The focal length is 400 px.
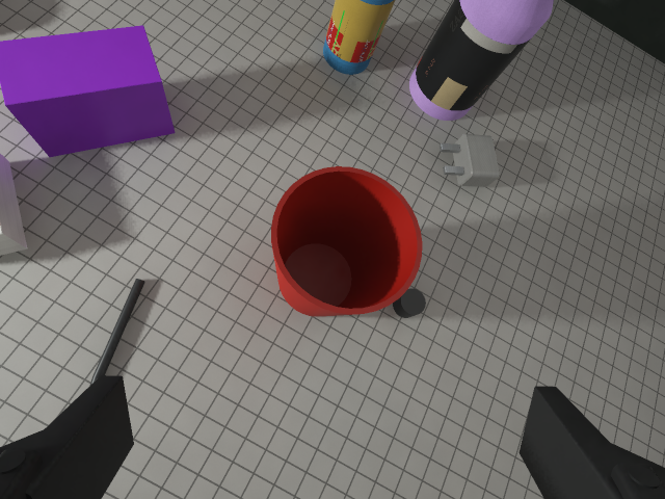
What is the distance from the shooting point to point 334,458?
267 millimetres

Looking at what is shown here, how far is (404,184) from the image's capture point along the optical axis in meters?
0.34

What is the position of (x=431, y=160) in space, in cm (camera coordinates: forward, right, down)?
(35.7, 8.9, -7.9)

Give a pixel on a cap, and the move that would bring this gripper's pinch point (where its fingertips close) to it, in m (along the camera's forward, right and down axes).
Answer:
(409,304), offset (0.192, 0.058, -0.002)

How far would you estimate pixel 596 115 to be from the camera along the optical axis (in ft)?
1.38

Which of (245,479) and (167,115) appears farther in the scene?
(167,115)

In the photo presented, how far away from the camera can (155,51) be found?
329 mm

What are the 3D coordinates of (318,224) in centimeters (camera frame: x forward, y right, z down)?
(27.7, -1.0, -1.8)

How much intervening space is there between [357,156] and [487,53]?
12.3cm

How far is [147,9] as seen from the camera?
339mm

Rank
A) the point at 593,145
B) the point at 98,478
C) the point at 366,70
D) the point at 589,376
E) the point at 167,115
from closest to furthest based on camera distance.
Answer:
1. the point at 98,478
2. the point at 167,115
3. the point at 589,376
4. the point at 366,70
5. the point at 593,145

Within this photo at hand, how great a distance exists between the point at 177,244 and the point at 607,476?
0.27 m

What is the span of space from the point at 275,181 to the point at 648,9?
21.77 inches

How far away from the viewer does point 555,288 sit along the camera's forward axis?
0.35m

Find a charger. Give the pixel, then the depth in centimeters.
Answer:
[473, 160], 33.8 centimeters

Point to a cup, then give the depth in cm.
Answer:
[344,243], 29.4 cm

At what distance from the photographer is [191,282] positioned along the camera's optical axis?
11.05 inches

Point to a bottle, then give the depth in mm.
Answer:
(473, 52), 301 mm

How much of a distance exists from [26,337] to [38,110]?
139 millimetres

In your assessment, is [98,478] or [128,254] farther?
[128,254]

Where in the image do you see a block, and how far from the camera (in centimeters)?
[84,88], 24.4 centimeters

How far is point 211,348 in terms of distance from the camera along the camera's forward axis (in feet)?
0.89
